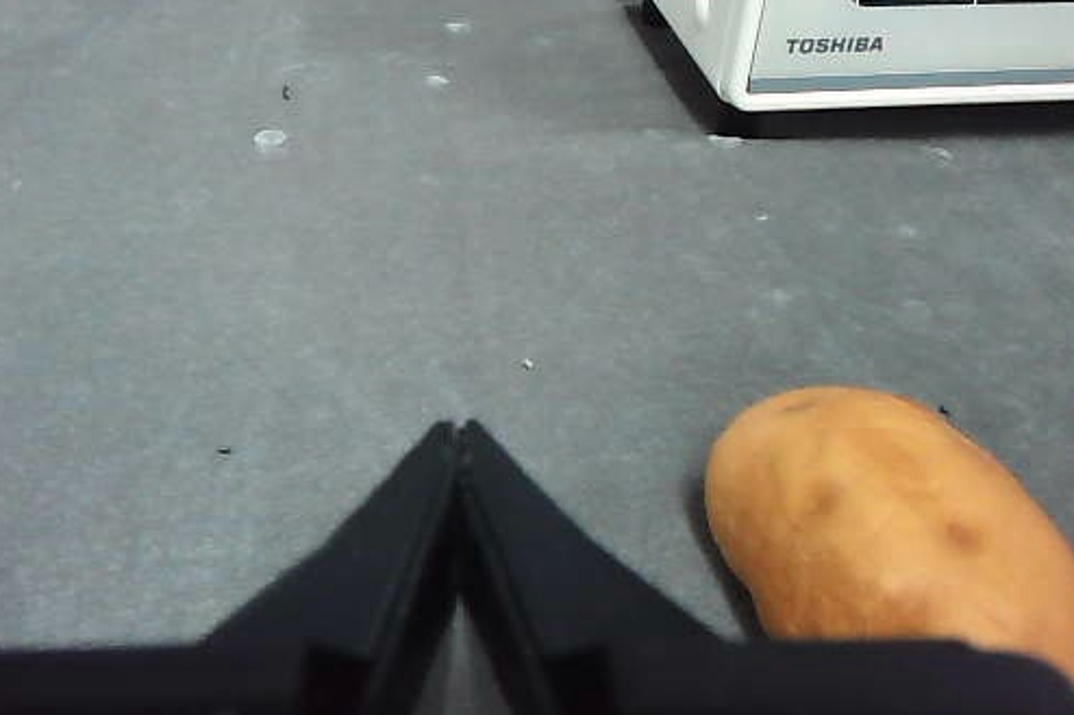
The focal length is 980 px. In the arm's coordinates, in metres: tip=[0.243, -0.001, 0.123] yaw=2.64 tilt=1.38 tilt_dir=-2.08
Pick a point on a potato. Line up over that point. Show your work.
Potato: pixel (866, 524)
Spot straight below the gripper: below the image
Error right in the image ≈ 0.082 m
Error up in the image ≈ 0.052 m
Image right, in the arm's axes = (cos(yaw), sin(yaw)) = (cos(2.64), sin(2.64)) = (-0.877, 0.481)
Image up, in the arm's axes = (-sin(yaw), cos(yaw)) = (-0.481, -0.877)
Move = error right × image right + error up × image up = 0.082 × (-0.877, 0.481) + 0.052 × (-0.481, -0.877) = (-0.097, -0.006) m
New position = tip + move = (0.243, -0.001) + (-0.097, -0.006) = (0.146, -0.007) m
Length of the move = √((-0.097)² + (-0.006)²) = 0.097 m
Already lined up (within 0.02 m)? 0.097 ≥ 0.02, so no
